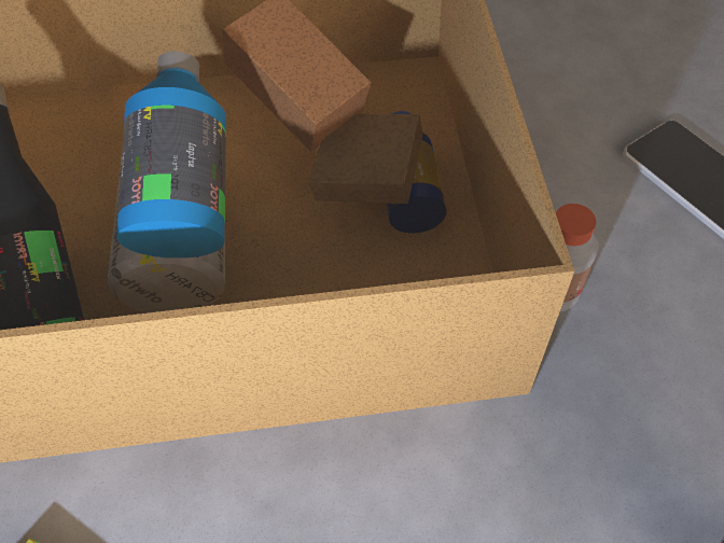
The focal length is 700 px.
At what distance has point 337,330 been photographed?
42.1 cm

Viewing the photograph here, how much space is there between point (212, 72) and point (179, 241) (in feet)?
1.045

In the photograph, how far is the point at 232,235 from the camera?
63.1cm

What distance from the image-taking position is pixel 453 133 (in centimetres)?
68.9

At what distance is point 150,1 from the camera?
670 millimetres

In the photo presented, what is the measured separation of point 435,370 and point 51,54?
50.6 centimetres

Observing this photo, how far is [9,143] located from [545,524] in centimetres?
46.5

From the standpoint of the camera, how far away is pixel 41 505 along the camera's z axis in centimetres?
50.8

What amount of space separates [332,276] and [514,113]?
215mm

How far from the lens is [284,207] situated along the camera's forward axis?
64.6 cm

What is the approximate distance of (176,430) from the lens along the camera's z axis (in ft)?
1.692

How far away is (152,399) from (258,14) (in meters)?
0.316

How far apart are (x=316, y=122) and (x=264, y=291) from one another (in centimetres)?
14.7

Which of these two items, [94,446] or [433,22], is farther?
[433,22]

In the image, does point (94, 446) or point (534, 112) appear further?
point (534, 112)

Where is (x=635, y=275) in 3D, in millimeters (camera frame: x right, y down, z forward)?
(235, 3, 591)

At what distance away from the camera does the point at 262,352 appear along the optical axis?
43.4cm

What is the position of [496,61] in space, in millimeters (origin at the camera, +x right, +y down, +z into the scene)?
(97, -151, 502)

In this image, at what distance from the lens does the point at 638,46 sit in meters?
0.755

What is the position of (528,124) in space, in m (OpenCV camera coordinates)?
(0.167, -0.147, 0.696)
